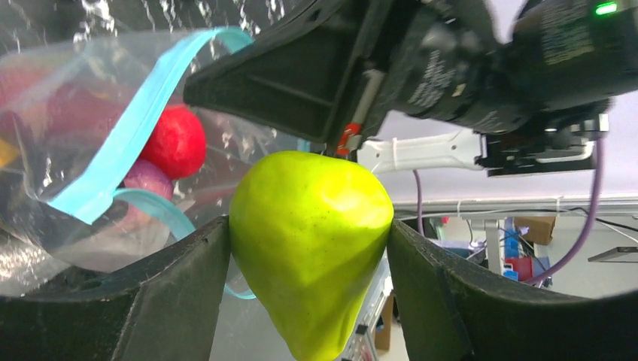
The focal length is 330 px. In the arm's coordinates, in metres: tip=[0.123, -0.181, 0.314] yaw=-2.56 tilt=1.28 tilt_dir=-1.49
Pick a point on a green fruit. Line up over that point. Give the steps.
Green fruit: at (311, 212)
Spot straight below the gripper: (41, 223)
Gap right in the picture ≈ -0.029 m, after correcting for the viewing angle (in raw pixels, the point is right of the landing spot)
Gap up in the picture ≈ 0.003 m
Picture right, in the arm's axes = (cos(yaw), sin(yaw)) = (cos(-2.56), sin(-2.56)) = (-0.836, -0.549)
Picture up, in the arm's axes = (-sin(yaw), cos(yaw)) = (0.549, -0.836)
Move = gap right × picture right + gap up × picture up = -0.029 × (-0.836, -0.549) + 0.003 × (0.549, -0.836) = (0.026, 0.013) m
New position = tip + move = (0.123, -0.181) + (0.026, 0.013) = (0.149, -0.168) m
Distance to move = √(0.026² + 0.013²) = 0.029 m
Lined up before moving (within 0.02 m)? 0.029 ≥ 0.02, so no
